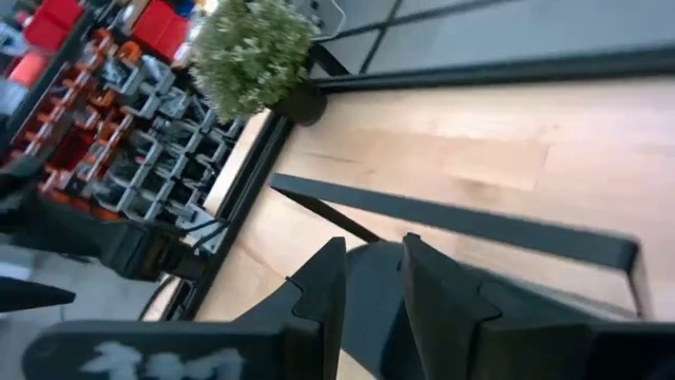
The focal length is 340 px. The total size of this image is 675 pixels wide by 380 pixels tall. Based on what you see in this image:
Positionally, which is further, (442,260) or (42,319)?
(42,319)

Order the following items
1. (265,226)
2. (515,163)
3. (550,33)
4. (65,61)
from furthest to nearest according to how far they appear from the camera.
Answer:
(65,61)
(550,33)
(265,226)
(515,163)

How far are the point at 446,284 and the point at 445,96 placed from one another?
384 mm

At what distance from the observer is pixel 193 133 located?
6.775 feet

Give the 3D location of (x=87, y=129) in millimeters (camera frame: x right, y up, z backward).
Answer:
(-1320, 330, -1768)

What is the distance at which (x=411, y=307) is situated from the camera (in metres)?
0.092

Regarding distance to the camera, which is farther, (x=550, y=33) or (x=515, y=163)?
(x=550, y=33)

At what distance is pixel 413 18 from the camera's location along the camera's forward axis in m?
1.997

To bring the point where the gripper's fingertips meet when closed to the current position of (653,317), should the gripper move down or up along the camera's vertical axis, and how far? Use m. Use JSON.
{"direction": "down", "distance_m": 0.062}

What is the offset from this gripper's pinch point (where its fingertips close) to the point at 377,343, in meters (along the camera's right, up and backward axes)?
(0.014, -0.079, -0.111)

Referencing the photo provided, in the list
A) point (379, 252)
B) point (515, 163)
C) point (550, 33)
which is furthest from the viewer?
point (550, 33)

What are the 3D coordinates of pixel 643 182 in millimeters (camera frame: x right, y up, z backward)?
(227, 8, -251)

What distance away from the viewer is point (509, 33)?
148.6 cm

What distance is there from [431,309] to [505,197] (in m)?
0.272

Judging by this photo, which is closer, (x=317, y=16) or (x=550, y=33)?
(x=550, y=33)

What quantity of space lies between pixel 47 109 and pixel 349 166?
1.894 meters

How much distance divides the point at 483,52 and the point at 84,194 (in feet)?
7.257

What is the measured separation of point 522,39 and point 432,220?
1610mm

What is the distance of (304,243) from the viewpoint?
468 mm

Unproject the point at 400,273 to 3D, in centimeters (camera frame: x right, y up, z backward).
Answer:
(4.2, -5.6, -23.6)

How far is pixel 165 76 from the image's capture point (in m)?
1.873

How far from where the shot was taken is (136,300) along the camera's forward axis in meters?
2.630

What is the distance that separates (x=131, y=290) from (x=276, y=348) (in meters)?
3.307

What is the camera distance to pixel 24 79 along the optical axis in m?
1.573

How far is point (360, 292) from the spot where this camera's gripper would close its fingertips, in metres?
0.158

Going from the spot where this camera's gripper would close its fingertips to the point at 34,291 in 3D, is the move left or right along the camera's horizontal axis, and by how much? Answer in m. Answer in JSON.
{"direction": "left", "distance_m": 0.252}

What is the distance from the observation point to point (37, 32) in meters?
1.552
